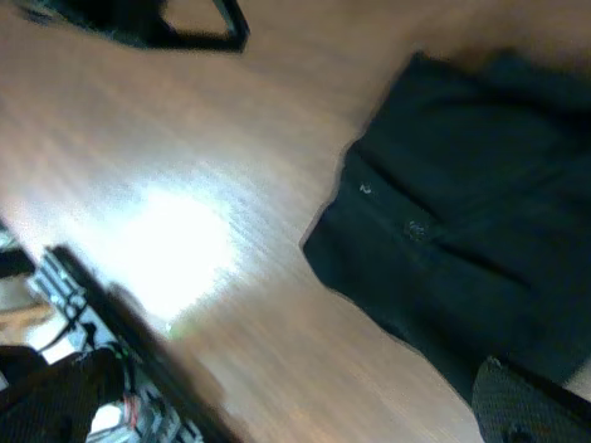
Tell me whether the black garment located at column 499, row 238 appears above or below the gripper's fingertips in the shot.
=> above
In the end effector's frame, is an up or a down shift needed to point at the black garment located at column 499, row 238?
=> down
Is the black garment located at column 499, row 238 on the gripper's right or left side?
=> right
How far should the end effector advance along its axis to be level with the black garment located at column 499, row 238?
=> 5.1 in
